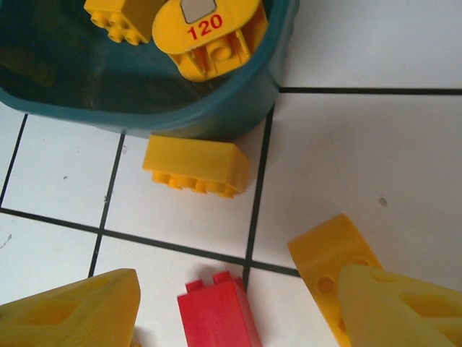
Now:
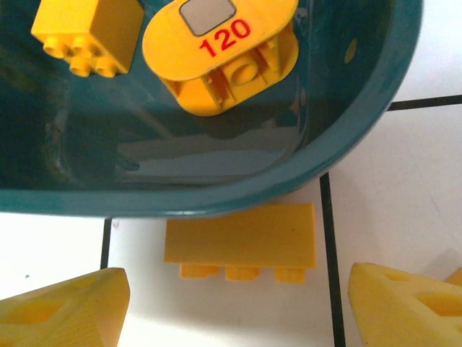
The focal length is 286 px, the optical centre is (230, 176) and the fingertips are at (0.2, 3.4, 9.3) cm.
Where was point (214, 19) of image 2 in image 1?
[201, 12]
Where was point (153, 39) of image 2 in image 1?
[160, 22]
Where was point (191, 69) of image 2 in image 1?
[180, 47]
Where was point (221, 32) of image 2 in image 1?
[204, 22]
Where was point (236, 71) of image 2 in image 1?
[214, 51]
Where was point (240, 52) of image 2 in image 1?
[213, 38]
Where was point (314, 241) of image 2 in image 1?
[238, 168]
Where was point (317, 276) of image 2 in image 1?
[245, 200]
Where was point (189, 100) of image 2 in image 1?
[185, 68]
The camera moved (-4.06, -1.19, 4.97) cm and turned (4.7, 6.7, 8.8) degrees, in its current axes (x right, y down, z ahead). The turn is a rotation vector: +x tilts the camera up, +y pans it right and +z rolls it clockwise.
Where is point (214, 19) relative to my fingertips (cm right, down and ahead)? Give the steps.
Same point in image 1: (201, 12)
Lens distortion: small
With the camera's turn undone = (201, 12) rotated by (-4.7, -6.7, -8.8) degrees = (146, 47)
Shift in x = 146 − 214 = -68 px
Pixels from centre = 146 − 230 = -84 px
Depth = (focal length × move right − pixels from centre × move ahead) ÷ shift = (286 × (-4.06) − (-84) × 4.97) ÷ (-68) = (-1161.16 − (-417.48)) ÷ (-68) = -743.68 ÷ (-68) = 10.9 cm
Right of the camera = (x − centre x) × depth ÷ focal length = (214 − 230) × 10.9 ÷ 286 = -0.6 cm
Down from the camera = (y − centre y) × depth ÷ focal length = (19 − 176) × 10.9 ÷ 286 = -6.0 cm
From the fingertips = (right, down, depth) − fingertips = (-0.6, -6.0, 10.9) − (0.2, 3.4, 9.3) = (-0.8, -9.4, 1.6) cm
Between the fingers? no
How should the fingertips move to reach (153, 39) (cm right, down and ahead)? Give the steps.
Same point in image 1: (160, 22)
Lens distortion: small
With the camera's turn undone = (160, 22) rotated by (-4.7, -6.7, -8.8) degrees = (106, 60)
Shift in x = 106 − 153 = -47 px
Pixels from centre = 106 − 230 = -124 px
Depth = (focal length × move right − pixels from centre × move ahead) ÷ shift = (286 × (-4.06) − (-124) × 4.97) ÷ (-47) = (-1161.16 − (-616.28)) ÷ (-47) = -544.88 ÷ (-47) = 11.6 cm
Right of the camera = (x − centre x) × depth ÷ focal length = (153 − 230) × 11.6 ÷ 286 = -3.1 cm
Down from the camera = (y − centre y) × depth ÷ focal length = (39 − 176) × 11.6 ÷ 286 = -5.6 cm
From the fingertips = (right, down, depth) − fingertips = (-3.1, -5.6, 11.6) − (0.2, 3.4, 9.3) = (-3.3, -9.0, 2.3) cm
Between the fingers? no
